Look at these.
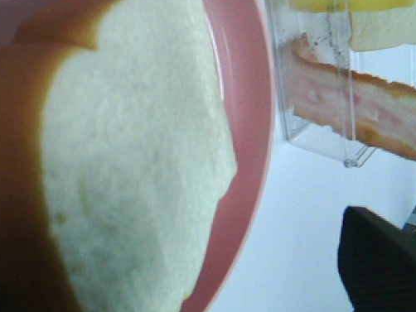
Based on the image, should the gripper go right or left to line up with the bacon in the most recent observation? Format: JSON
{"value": "right"}
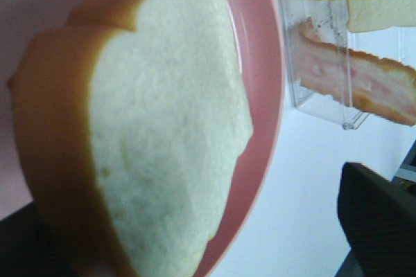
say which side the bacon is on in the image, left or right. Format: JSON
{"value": "right"}
